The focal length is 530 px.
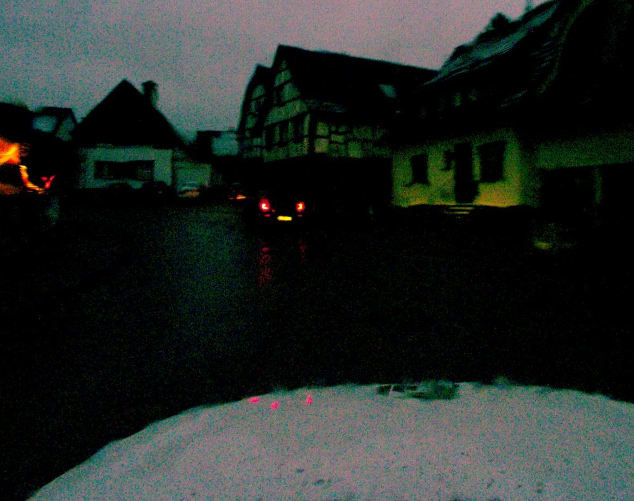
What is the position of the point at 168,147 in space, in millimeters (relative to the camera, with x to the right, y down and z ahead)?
(-11954, -8624, 45865)

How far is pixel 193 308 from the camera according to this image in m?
7.60

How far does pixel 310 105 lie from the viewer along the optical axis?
25.8 metres

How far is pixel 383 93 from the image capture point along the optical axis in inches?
1116

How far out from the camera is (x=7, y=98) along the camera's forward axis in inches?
631

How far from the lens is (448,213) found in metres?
19.7

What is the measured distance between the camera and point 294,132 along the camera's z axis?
91.1ft

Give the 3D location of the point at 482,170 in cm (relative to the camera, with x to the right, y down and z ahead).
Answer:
(603, -283, 1825)

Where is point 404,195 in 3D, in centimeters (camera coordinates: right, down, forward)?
(423, -259, 2461)

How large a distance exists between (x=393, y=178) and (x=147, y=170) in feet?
87.5

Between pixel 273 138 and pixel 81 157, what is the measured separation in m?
16.3

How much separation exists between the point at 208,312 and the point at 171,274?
4045 millimetres

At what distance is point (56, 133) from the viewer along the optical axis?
15405mm

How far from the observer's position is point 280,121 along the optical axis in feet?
97.1

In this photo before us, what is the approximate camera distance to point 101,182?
45.6 meters

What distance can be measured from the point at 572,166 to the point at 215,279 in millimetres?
10171
